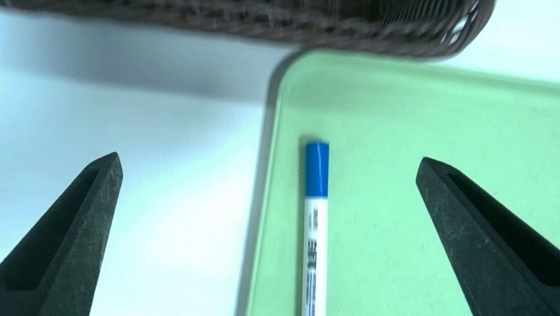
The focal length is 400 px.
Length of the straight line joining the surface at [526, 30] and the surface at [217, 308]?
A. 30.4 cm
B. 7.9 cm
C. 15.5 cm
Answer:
A
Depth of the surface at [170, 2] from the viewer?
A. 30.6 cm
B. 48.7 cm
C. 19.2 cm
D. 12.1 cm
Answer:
C
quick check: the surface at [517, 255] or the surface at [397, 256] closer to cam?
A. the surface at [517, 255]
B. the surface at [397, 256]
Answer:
A
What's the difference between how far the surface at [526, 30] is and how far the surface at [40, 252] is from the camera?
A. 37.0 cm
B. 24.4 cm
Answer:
B
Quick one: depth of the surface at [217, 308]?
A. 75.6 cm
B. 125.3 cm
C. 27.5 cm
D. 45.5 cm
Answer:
C
